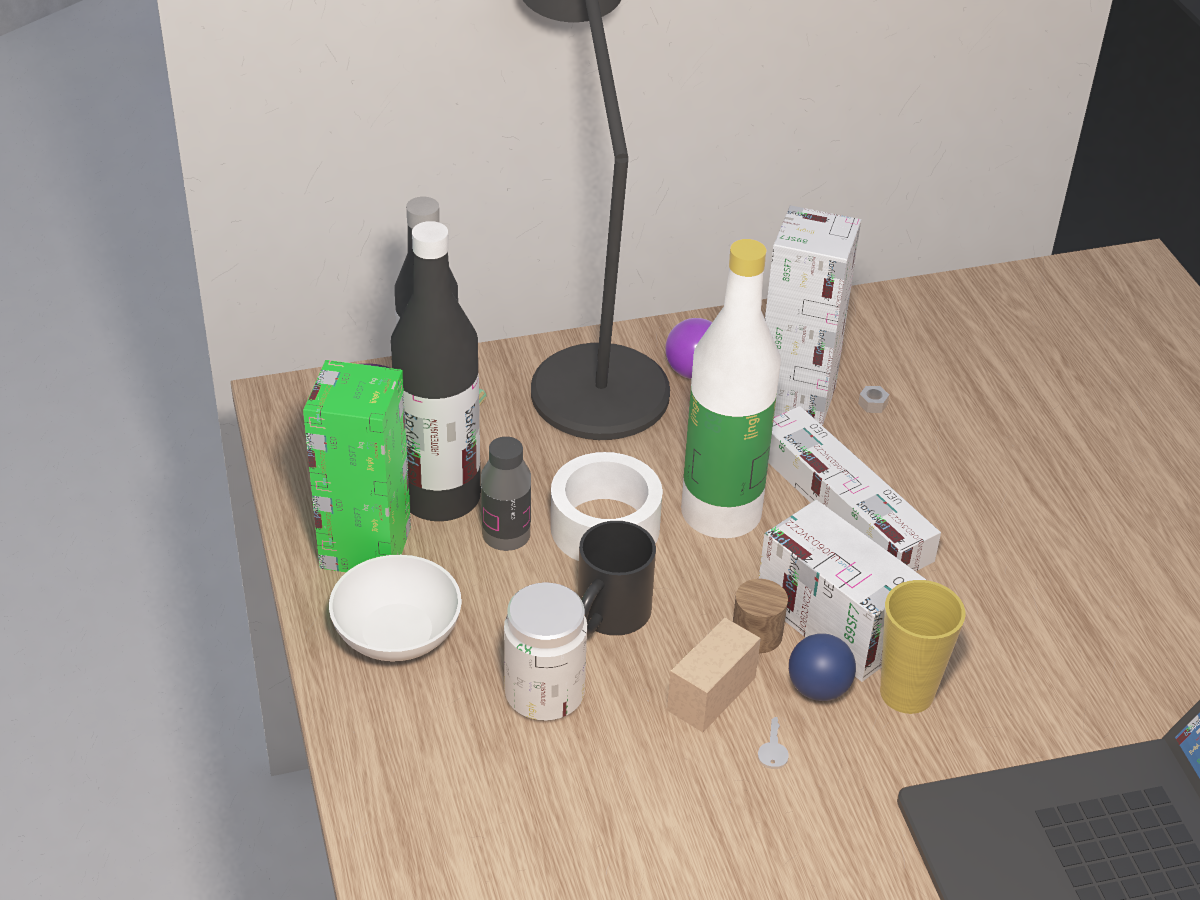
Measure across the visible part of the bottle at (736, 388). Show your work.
True size ≈ 7.5 cm
Endpoints: (691, 383), (776, 393)
Apparent size = √((776 - 691)² + (393 - 383)²) = 86 px
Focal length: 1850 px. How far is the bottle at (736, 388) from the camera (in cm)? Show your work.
Distance = focal length × true size / apparent size = 1850 × 7.5 / 86 = 161.3 cm
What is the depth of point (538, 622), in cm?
148.0
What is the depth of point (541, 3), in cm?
178.8
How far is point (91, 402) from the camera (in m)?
3.196
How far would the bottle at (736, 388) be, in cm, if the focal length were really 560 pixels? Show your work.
Distance = focal length × true size / apparent size = 560 × 7.5 / 86 = 48.8 cm
